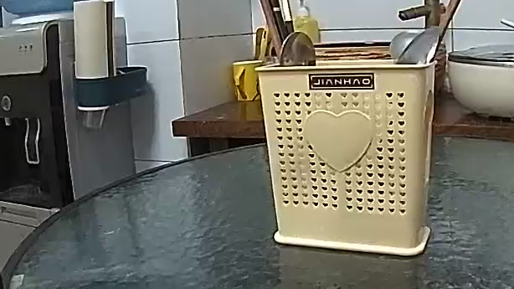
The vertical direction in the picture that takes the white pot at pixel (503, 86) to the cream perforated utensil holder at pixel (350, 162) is down.
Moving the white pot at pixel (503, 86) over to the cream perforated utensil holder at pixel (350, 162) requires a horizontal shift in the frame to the left.
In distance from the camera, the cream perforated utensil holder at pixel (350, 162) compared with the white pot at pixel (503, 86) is closer.
